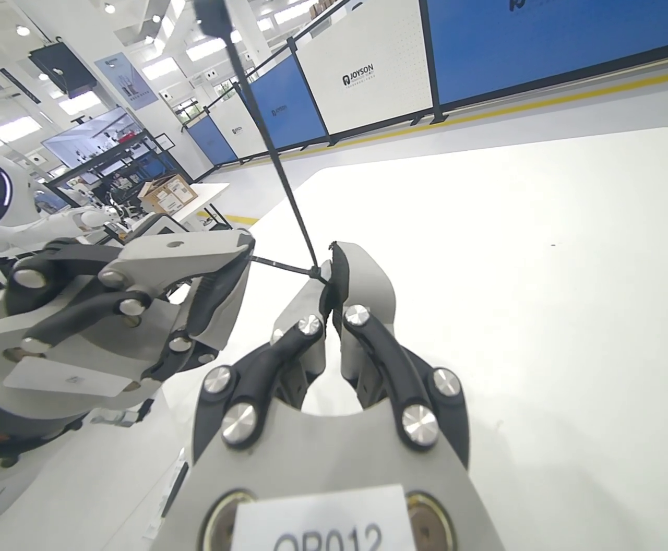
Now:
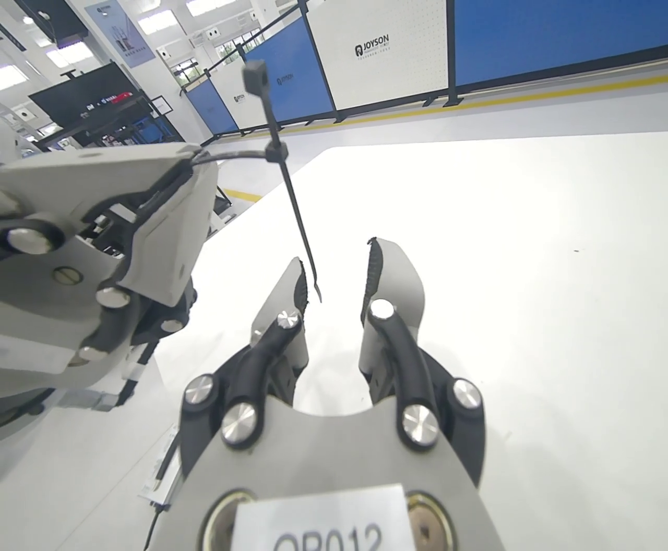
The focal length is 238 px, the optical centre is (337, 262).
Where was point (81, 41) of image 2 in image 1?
[90, 90]
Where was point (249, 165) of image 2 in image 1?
[248, 191]
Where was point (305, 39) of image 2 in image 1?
[296, 73]
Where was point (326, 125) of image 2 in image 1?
[320, 149]
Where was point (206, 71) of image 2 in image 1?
[206, 108]
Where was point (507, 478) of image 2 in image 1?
[499, 465]
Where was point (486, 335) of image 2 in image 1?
[473, 331]
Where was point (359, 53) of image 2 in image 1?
[346, 82]
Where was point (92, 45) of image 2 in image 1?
[100, 93]
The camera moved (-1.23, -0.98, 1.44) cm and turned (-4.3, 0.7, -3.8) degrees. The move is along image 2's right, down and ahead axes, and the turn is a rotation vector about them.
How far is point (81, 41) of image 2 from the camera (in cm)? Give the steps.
Same point in image 1: (90, 90)
Lens distortion: too large to triangulate
Depth by eye ≈ 335.4 cm
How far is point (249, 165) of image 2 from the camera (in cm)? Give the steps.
Same point in image 1: (248, 191)
Lens distortion: small
Without the rotation = (248, 191) rotated by (4.3, -0.7, 3.8) degrees = (248, 165)
Disparity in x = 248 − 249 = -1 px, too small to triangulate
Depth by eye ≈ 280.6 cm
